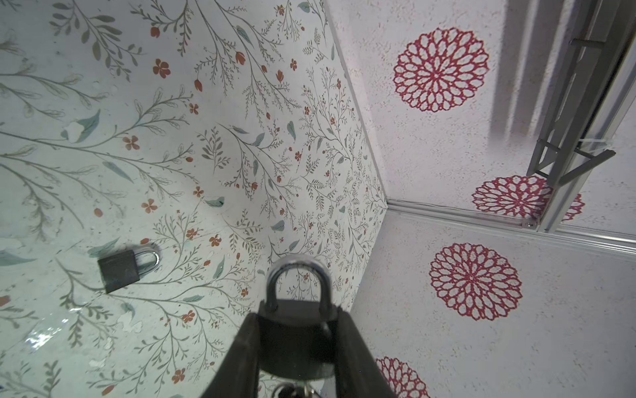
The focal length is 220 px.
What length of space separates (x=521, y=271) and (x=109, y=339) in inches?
34.41

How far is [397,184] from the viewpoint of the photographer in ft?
2.589

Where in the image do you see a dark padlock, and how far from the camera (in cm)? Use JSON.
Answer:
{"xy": [295, 334], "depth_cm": 8.3}

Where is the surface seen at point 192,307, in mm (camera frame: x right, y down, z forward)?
(-141, 136, 294)

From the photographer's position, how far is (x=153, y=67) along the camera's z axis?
9.00 inches

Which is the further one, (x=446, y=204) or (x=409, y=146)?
(x=446, y=204)

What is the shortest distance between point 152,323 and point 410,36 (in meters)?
0.613

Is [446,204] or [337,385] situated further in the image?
[446,204]

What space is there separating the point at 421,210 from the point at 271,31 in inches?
28.46

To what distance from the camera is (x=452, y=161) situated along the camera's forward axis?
608 millimetres

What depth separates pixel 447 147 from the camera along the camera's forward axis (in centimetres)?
58.3

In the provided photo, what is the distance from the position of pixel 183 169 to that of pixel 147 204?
2.07 inches

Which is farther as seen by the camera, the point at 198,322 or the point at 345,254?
the point at 345,254

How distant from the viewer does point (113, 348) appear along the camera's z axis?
9.17 inches

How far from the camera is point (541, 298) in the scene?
54.8 centimetres

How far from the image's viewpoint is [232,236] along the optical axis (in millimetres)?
327

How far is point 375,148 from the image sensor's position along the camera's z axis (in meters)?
0.698

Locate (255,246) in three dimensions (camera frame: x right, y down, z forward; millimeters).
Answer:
(-72, 75, 362)
